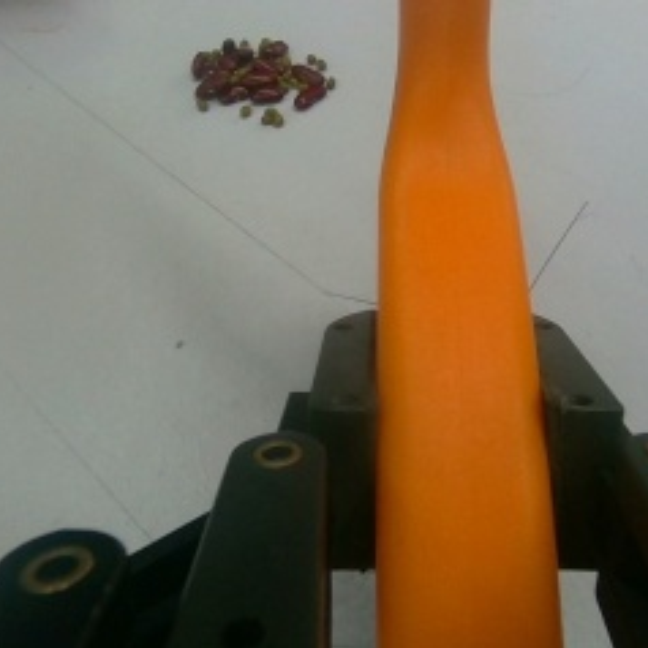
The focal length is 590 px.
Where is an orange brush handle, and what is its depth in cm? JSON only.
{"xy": [469, 578], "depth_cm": 7.0}
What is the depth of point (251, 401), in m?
0.187
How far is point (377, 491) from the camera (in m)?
0.079
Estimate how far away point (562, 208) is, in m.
0.231
